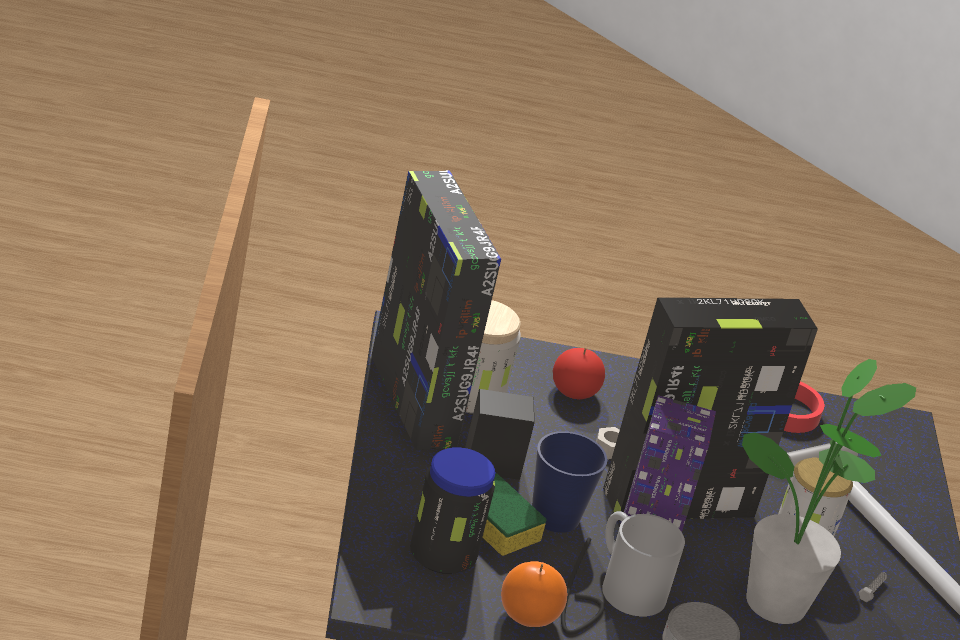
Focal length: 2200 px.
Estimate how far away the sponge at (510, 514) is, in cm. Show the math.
Physical size ≈ 6.9 cm
Edges: (487, 540), (524, 500)
Size in the image = √((524 − 487)² + (540 − 500)²) = 54 px
Depth = focal length × physical size ÷ size in the image = 2200 × 6.9 ÷ 54 = 281.1 cm
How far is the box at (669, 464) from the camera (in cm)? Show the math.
Physical size ≈ 13.6 cm
Edges: (655, 514), (688, 404)
Size in the image = √((688 − 655)² + (514 − 404)²) = 115 px
Depth = focal length × physical size ÷ size in the image = 2200 × 13.6 ÷ 115 = 260.2 cm
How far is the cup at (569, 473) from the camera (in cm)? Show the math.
Physical size ≈ 12.0 cm
Edges: (564, 531), (574, 433)
Size in the image = √((574 − 564)² + (531 − 433)²) = 99 px
Depth = focal length × physical size ÷ size in the image = 2200 × 12.0 ÷ 99 = 266.7 cm
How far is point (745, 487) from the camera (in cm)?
272.2
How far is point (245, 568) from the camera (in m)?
3.904
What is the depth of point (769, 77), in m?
5.582
